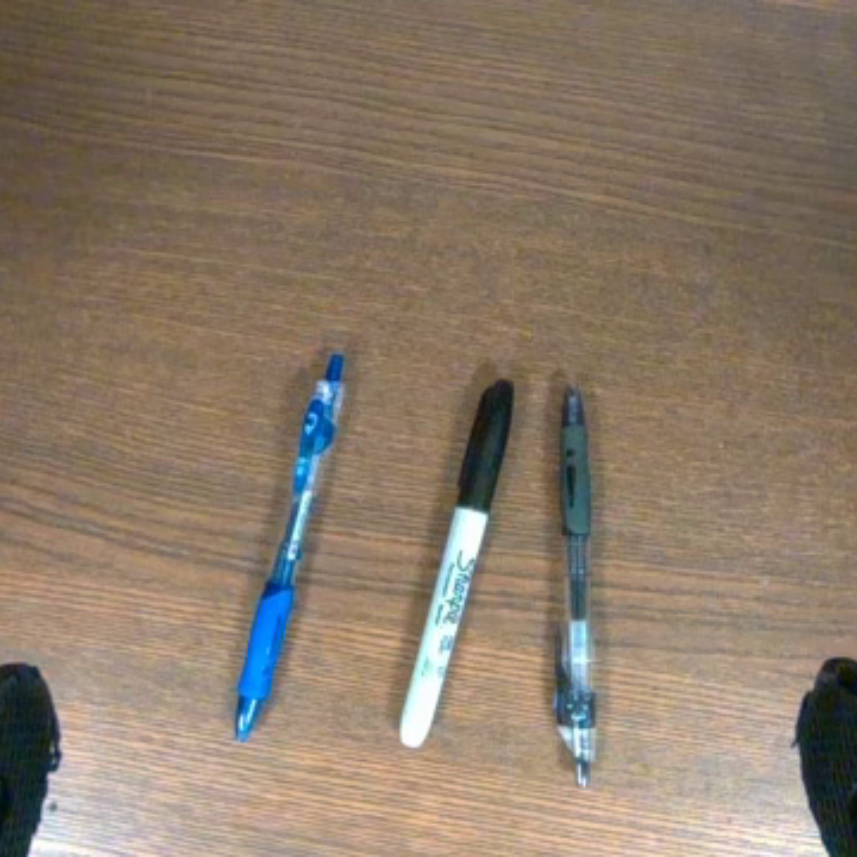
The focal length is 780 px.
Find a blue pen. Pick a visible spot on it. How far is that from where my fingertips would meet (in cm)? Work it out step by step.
Where the fingertips would meet: pixel (431, 703), depth ~ 9.5 cm
Blue pen: pixel (265, 641), depth ~ 27.6 cm
Ahead = object depth - fingertip depth = 27.6 - 9.5 = 18.1 cm
Right of the fingertips ~ -6.1 cm
Down from the fingertips ~ 4.2 cm
Total distance = sqrt(ahead**2 + right**2 + down**2) = sqrt(18.1**2 + (-6.1)**2 + 4.2**2) = 19.6 cm
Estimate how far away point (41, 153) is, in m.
0.314
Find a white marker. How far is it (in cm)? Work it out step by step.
Position in the image: (493, 417)
Edges: (414, 745), (502, 382)
Size in the image = sqrt((502 - 414)**2 + (745 - 382)**2) = 374 px
True size ~ 13.5 cm
Distance from the camera = focal length * true size / size in the image = 780 * 13.5 / 374 = 28.2 cm
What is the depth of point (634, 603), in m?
0.287
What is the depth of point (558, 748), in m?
0.279
